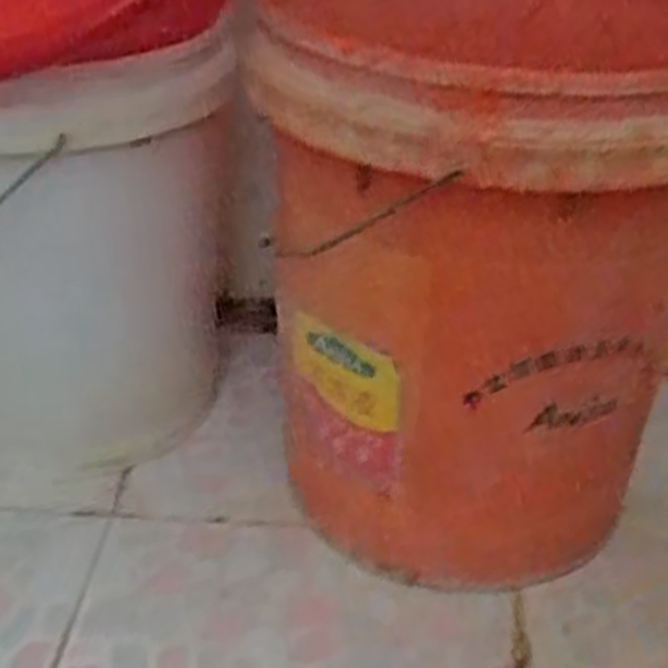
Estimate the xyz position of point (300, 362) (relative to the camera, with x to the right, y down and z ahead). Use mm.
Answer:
(-22, 19, 692)

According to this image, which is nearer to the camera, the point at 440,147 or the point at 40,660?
the point at 440,147

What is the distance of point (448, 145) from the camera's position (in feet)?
1.735

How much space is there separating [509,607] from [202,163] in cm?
38.1

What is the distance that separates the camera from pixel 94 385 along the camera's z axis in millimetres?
955

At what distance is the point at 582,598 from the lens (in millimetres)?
716

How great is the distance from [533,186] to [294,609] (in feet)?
1.153

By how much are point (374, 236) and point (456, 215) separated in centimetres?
4.8

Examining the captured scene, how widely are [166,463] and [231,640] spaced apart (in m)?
0.187

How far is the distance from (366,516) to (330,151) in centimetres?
28.1

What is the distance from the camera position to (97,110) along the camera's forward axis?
0.637m

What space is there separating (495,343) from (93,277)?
352mm

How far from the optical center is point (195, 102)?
2.281ft

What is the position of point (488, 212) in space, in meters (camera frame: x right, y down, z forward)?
(0.080, -0.063, 0.542)

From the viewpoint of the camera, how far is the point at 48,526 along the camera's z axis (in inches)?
30.57

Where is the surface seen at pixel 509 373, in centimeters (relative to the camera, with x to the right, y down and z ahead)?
(10.5, 2.3, 62.3)

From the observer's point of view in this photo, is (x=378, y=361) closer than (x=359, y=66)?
No

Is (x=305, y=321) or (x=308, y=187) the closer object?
(x=308, y=187)

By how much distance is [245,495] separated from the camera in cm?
80.7

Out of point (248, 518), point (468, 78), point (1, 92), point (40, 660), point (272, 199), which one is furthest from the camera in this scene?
point (272, 199)

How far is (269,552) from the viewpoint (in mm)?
765

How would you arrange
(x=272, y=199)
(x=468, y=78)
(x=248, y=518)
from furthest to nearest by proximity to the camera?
(x=272, y=199) > (x=248, y=518) > (x=468, y=78)

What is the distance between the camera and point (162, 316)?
0.926m
